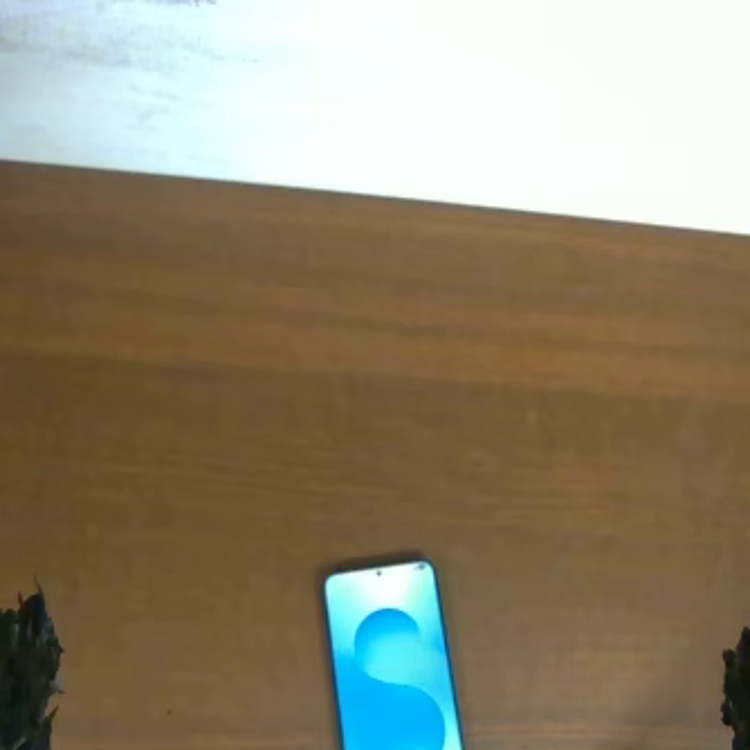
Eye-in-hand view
From where the picture was taken, the phone is about 451 millimeters away.
